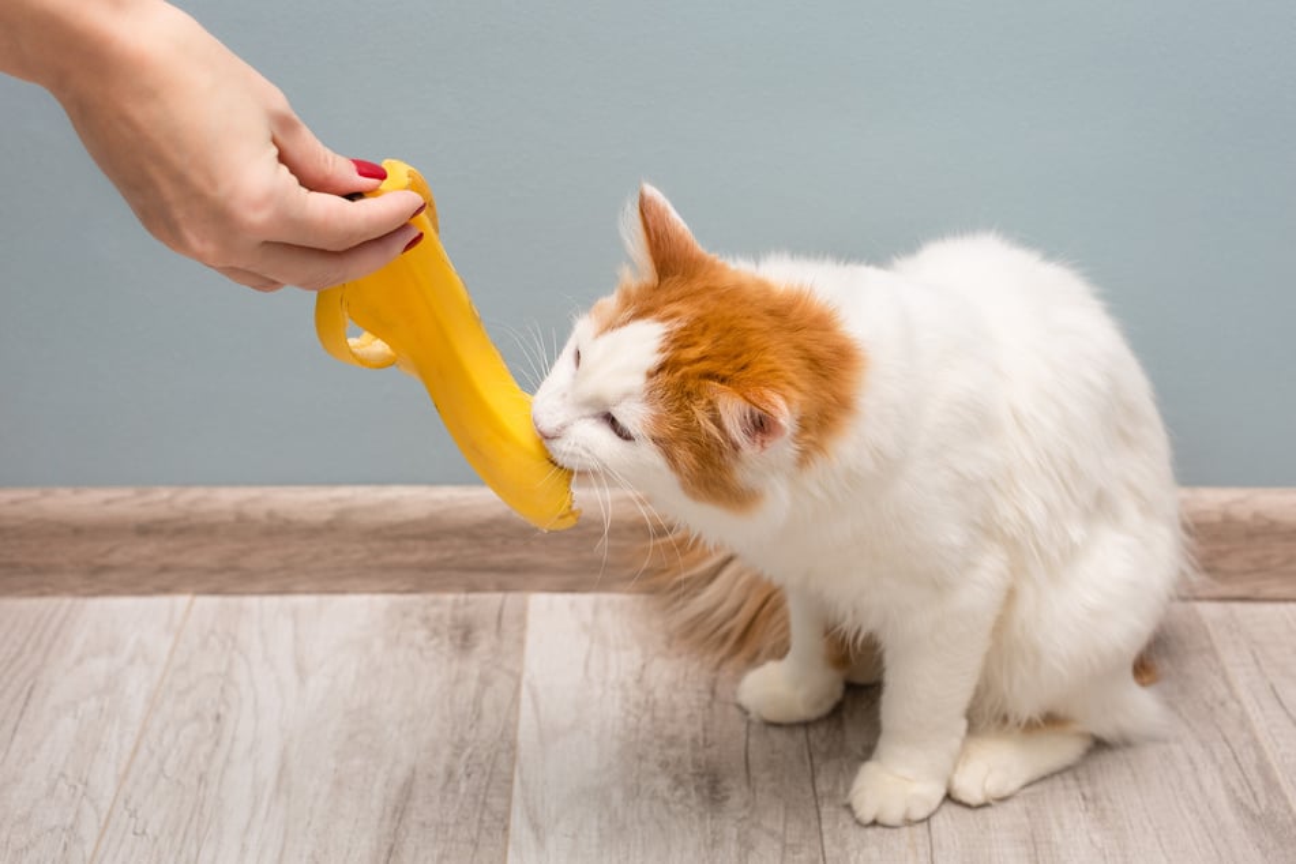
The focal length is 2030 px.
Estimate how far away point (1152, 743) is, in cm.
104.7
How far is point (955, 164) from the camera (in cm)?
104.4
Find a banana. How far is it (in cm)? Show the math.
Location: (449, 361)
Endpoints: (375, 192), (560, 528)
Size in pixels = √((560 − 375)² + (528 − 192)²) = 384 px
Real size ≈ 17.0 cm
Distance from the camera = focal length × real size ÷ size in pixels = 2030 × 17.0 ÷ 384 = 89.9 cm
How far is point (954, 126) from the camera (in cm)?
103.2
